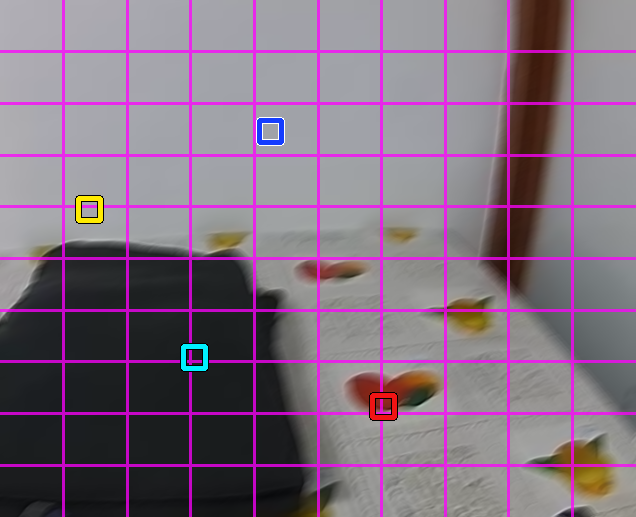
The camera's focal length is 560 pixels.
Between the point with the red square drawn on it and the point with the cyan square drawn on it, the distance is 6.6 inches.
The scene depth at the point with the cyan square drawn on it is 16.4 inches.
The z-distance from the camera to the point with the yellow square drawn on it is 28.9 inches.
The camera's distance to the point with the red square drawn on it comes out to 18.5 inches.
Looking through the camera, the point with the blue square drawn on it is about 29.5 inches away.
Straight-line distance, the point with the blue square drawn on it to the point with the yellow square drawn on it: 10.6 inches.
